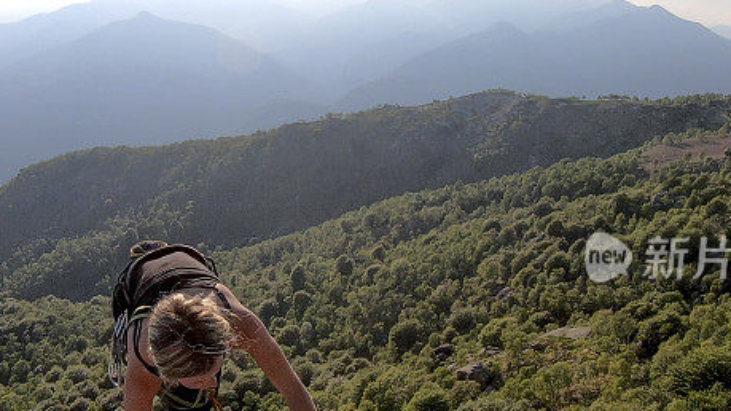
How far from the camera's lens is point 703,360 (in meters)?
19.4

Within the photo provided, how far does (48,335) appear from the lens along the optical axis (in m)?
67.3

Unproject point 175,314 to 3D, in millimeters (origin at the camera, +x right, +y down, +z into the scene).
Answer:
(-1154, 665, 3456)

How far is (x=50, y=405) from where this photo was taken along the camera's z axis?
45.2m

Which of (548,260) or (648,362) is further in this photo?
(548,260)

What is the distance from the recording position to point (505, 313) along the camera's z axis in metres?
43.0

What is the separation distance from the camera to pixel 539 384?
23.8 m

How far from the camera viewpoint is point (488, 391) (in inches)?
1110

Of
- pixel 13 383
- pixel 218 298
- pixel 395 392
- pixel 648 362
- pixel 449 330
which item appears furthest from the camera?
pixel 13 383

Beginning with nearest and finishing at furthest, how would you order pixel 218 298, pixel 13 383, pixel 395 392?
pixel 218 298 → pixel 395 392 → pixel 13 383

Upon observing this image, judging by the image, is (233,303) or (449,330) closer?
(233,303)

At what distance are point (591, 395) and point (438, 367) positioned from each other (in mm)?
13433

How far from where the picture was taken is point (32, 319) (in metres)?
69.8

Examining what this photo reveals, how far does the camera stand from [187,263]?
4.79 meters

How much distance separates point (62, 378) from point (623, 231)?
2004 inches

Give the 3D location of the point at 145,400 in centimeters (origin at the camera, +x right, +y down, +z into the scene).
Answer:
(-161, 144, 410)

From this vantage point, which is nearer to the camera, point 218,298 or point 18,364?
point 218,298

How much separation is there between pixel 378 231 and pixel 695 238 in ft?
152

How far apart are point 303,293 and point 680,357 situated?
4707 centimetres

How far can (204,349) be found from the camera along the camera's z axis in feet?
11.5

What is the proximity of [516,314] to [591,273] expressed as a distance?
544 cm

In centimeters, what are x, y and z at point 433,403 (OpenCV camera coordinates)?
(292, 866, 2557)

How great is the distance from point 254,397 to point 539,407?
24.6 m
